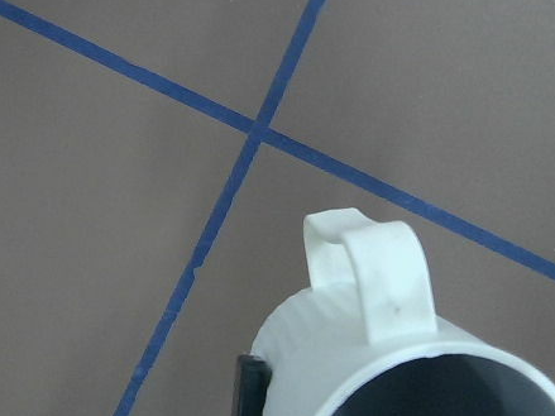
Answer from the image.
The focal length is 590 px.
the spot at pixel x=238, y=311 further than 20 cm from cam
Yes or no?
Yes
